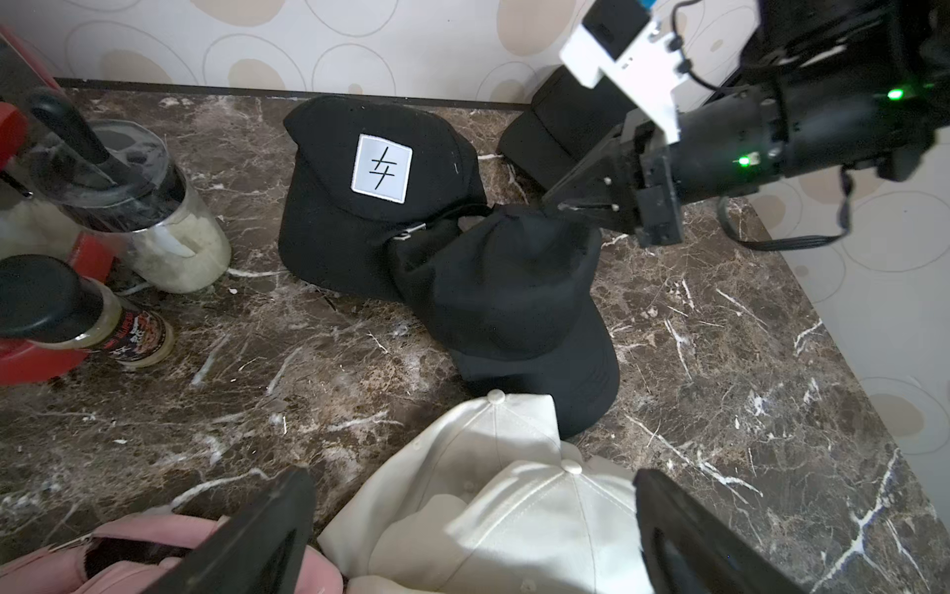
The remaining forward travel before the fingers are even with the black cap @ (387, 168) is 266 millimetres.
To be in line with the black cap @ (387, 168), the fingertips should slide 78 millimetres to the left.
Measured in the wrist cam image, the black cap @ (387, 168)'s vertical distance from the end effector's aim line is 47 millimetres up.
